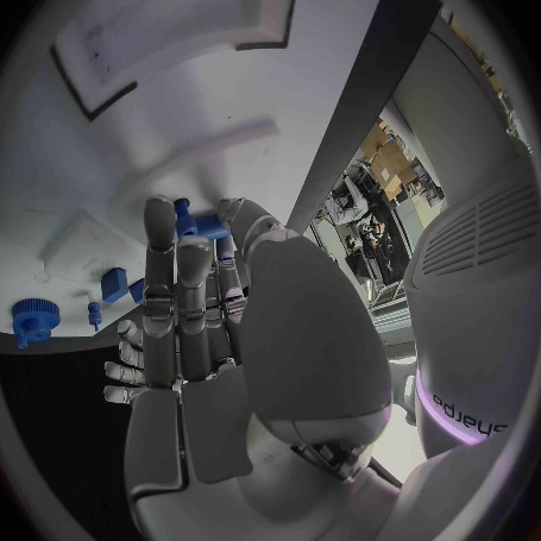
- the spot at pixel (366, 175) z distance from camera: 210.4 cm
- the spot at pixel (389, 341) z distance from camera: 294.7 cm
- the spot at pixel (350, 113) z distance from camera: 10.4 cm
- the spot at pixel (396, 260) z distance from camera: 212.2 cm
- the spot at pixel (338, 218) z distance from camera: 215.0 cm
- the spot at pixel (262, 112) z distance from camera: 7.2 cm
